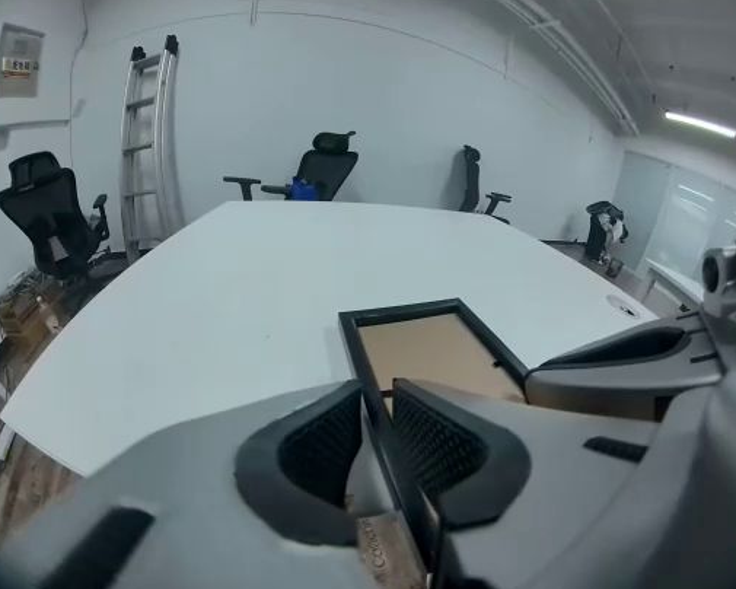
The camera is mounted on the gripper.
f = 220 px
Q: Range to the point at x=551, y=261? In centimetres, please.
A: ~37.6 cm
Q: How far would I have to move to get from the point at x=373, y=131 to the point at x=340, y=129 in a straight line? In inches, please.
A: ~12.6 in
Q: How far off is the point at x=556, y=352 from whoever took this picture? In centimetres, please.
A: ~17.1 cm
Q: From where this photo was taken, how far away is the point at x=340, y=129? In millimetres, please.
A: ~1649 mm
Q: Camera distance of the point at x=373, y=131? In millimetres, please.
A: ~1733 mm
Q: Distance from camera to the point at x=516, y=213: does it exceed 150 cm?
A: Yes
